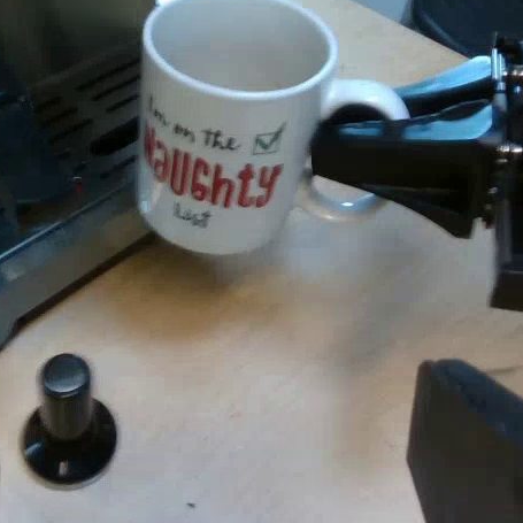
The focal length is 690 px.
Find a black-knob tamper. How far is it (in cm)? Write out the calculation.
Position in the image: (70, 436)
Edge pixels: (33, 412), (115, 434)
Size in pixels = √((115 - 33)² + (434 - 412)²) = 85 px
True size ≈ 4.5 cm
Distance from the camera = focal length × true size / size in pixels = 690 × 4.5 / 85 = 36.5 cm
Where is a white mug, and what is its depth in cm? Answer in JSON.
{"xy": [217, 144], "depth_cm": 28.8}
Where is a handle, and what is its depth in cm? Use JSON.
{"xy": [371, 94], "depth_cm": 28.4}
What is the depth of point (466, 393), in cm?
10.0
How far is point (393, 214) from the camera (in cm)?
50.6
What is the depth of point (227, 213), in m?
0.321
